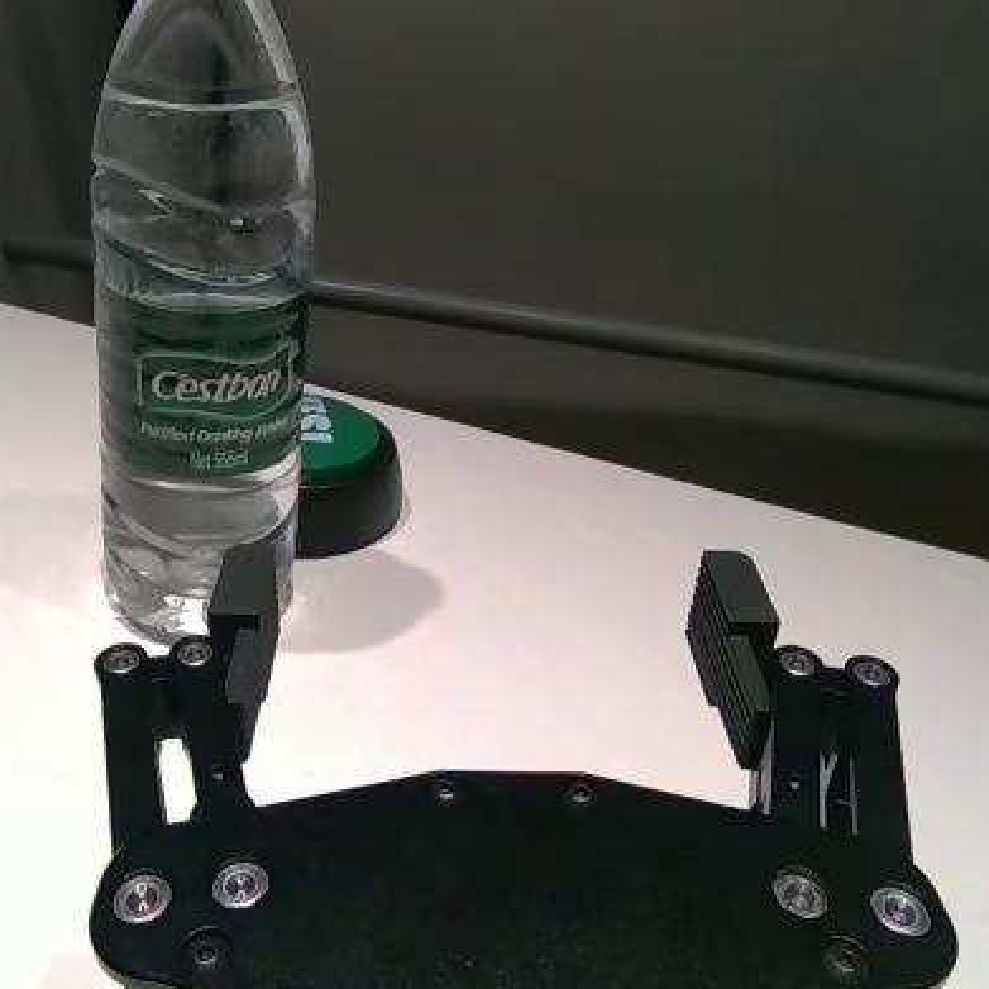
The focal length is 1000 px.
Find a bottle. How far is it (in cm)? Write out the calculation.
Position in the image: (203, 153)
Edge pixels: (97, 250), (309, 250)
Size in the image = 309 - 97 = 212 px
Real size ≈ 5.7 cm
Depth = focal length · real size / size in the image = 1000 · 5.7 / 212 = 26.9 cm
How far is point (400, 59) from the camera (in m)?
0.857
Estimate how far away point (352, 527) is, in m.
0.383
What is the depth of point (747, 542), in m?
0.429
